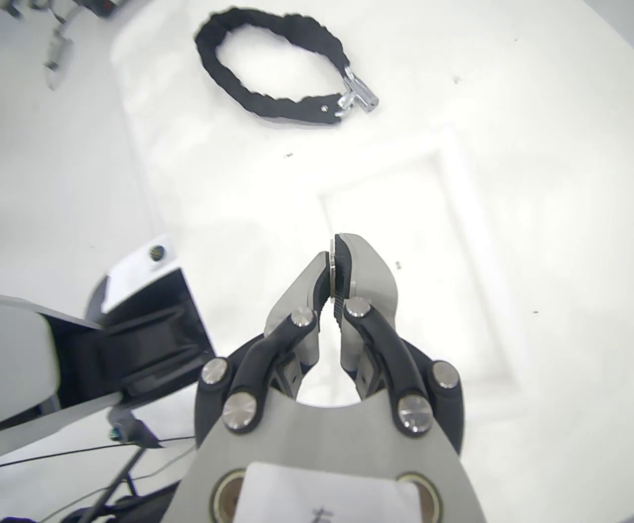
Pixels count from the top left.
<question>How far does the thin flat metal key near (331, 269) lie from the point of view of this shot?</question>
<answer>11.8 centimeters</answer>
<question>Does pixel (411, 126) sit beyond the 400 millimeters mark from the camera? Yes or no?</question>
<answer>no</answer>
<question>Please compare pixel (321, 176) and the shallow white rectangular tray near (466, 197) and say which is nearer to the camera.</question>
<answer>the shallow white rectangular tray near (466, 197)</answer>
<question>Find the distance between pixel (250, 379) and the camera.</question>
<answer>6.5 centimeters</answer>
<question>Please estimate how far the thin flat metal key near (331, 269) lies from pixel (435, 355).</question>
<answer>17.4 centimeters</answer>
